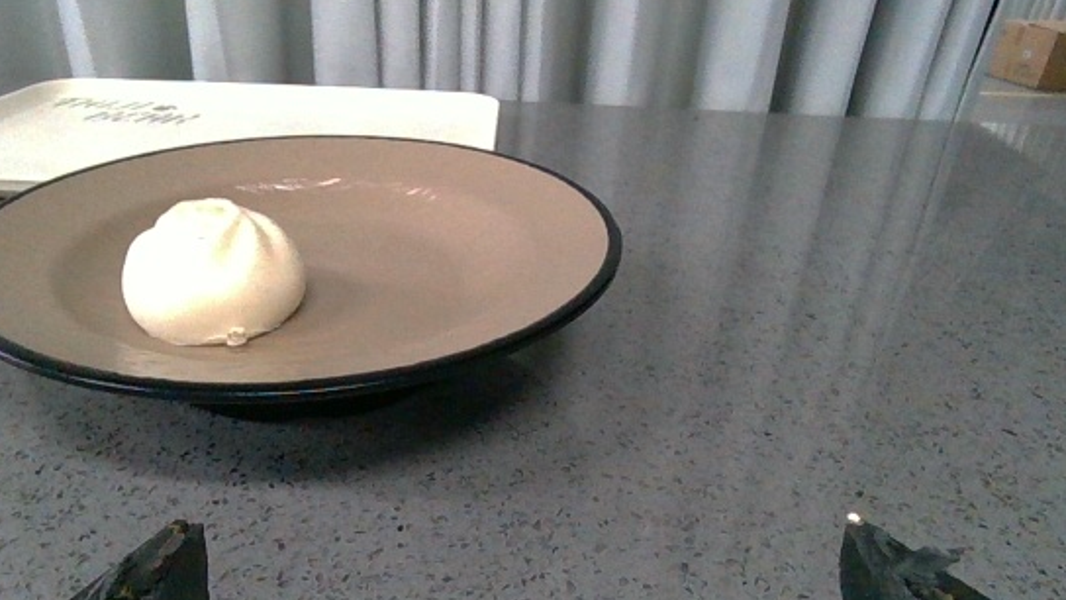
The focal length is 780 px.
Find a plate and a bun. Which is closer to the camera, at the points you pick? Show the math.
Plate: pixel (463, 244), depth ≈ 30.7 cm
Bun: pixel (212, 273), depth ≈ 23.1 cm
Comparison: 23.1 < 30.7
Closer to the camera: bun
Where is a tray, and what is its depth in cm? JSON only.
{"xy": [53, 134], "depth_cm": 56.4}
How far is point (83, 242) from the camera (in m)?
0.282
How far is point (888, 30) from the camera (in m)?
0.640
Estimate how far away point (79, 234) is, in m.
0.283
